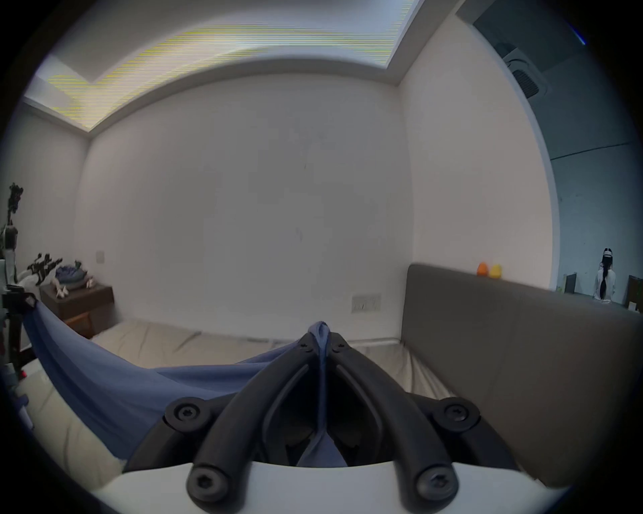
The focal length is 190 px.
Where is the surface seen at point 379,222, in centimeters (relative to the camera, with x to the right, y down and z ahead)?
(33.6, -20.4, 104.5)

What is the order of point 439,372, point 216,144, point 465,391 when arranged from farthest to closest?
point 216,144 > point 439,372 > point 465,391

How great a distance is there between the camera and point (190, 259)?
3.174ft

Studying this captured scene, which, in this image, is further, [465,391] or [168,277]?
[168,277]

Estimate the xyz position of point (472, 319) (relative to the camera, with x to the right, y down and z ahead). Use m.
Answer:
(0.537, 0.219, 0.517)

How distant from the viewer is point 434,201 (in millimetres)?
843

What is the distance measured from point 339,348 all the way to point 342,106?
1.367m

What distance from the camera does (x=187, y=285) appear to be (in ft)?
3.204

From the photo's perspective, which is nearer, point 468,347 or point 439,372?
point 468,347

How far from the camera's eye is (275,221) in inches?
39.35

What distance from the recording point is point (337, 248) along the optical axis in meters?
1.038

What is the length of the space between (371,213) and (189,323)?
131.9cm

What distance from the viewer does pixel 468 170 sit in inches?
22.67

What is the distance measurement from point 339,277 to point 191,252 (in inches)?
35.16

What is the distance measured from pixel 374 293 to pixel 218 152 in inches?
49.96

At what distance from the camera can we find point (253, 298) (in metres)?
1.021

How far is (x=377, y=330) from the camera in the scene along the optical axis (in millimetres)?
1094

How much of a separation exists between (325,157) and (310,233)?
0.452 meters

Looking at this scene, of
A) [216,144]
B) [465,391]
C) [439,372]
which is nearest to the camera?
[465,391]

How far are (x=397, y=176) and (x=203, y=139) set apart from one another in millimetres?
1251

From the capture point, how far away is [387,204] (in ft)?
3.417

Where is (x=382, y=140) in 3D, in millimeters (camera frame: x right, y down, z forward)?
(384, -740, 1013)
